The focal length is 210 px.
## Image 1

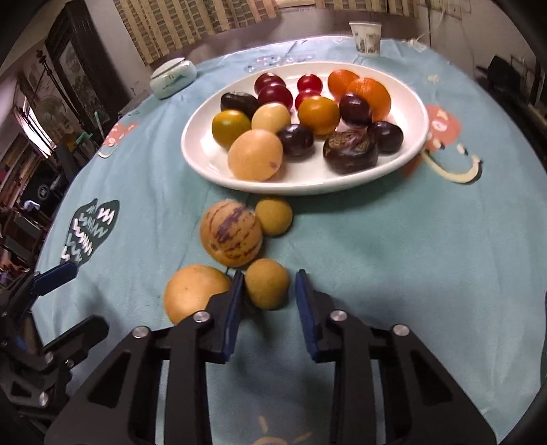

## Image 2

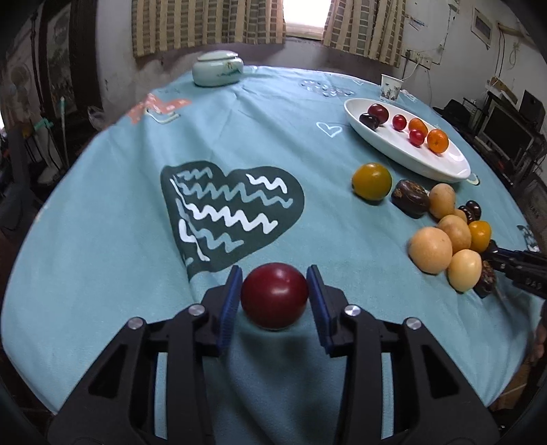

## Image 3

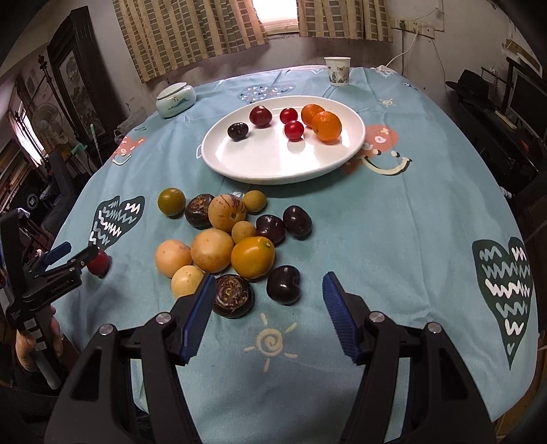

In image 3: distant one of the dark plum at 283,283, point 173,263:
Point 173,263
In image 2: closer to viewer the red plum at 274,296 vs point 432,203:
The red plum at 274,296
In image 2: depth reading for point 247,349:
0.105 m
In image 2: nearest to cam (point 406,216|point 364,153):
Point 406,216
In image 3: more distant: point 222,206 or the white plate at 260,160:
The white plate at 260,160
